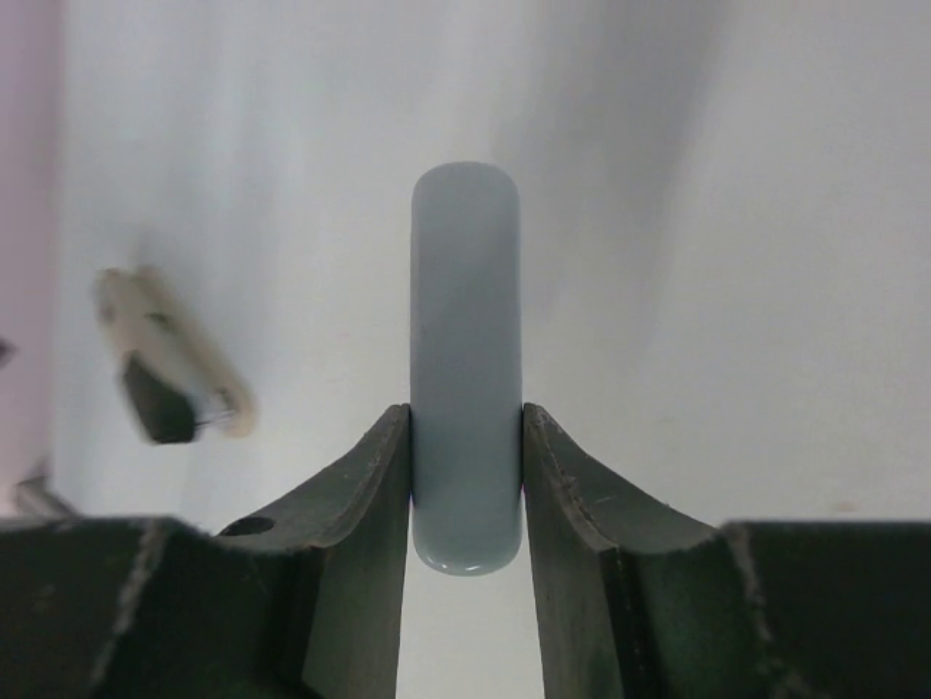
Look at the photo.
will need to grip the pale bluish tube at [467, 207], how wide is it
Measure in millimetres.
27 mm
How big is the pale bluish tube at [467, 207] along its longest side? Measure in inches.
4.0 in
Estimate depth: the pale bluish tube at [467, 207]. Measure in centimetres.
14.0 cm
